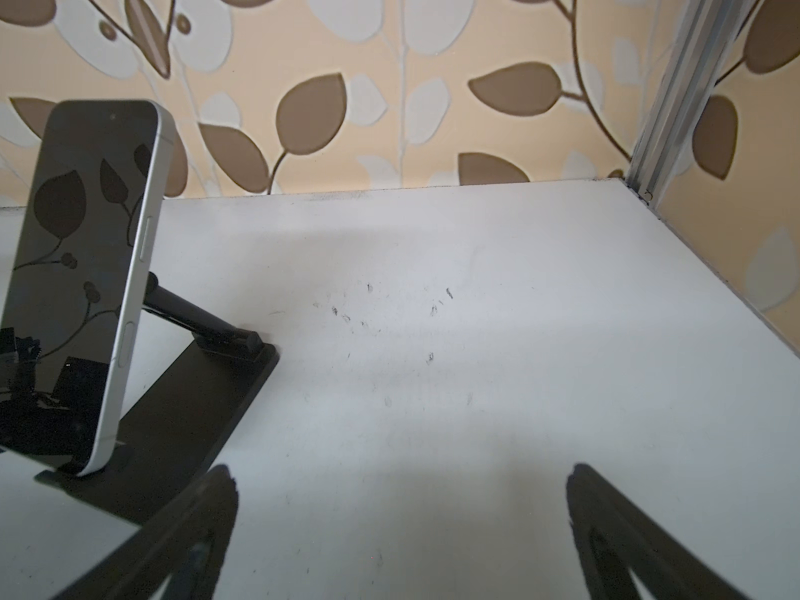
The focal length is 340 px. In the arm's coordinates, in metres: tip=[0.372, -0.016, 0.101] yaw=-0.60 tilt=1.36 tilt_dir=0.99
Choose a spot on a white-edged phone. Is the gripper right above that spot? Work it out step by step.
White-edged phone: at (76, 281)
Going straight down, the gripper lands at: (413, 583)
Error right in the picture: about -0.138 m
Error up in the picture: about 0.071 m
Picture right, in the arm's axes = (cos(yaw), sin(yaw)) = (cos(-0.60), sin(-0.60)) = (0.825, -0.565)
Picture up, in the arm's axes = (-sin(yaw), cos(yaw)) = (0.565, 0.825)
Move = error right * picture right + error up * picture up = -0.138 * (0.825, -0.565) + 0.071 * (0.565, 0.825) = (-0.074, 0.137) m
New position = tip + move = (0.372, -0.016) + (-0.074, 0.137) = (0.298, 0.121) m
Distance to move = sqrt((-0.074)^2 + 0.137^2) = 0.156 m
Lined up (within 0.02 m)? 0.156 >= 0.02, so no
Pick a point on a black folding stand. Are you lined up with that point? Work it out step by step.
Black folding stand: at (191, 401)
Going straight down, the gripper lands at: (413, 583)
Error right in the picture: about -0.143 m
Error up in the picture: about 0.086 m
Picture right, in the arm's axes = (cos(yaw), sin(yaw)) = (cos(-0.60), sin(-0.60)) = (0.825, -0.565)
Picture up, in the arm's axes = (-sin(yaw), cos(yaw)) = (0.565, 0.825)
Move = error right * picture right + error up * picture up = -0.143 * (0.825, -0.565) + 0.086 * (0.565, 0.825) = (-0.069, 0.152) m
New position = tip + move = (0.372, -0.016) + (-0.069, 0.152) = (0.303, 0.136) m
Distance to move = sqrt((-0.069)^2 + 0.152^2) = 0.167 m
Lined up (within 0.02 m)? 0.167 >= 0.02, so no
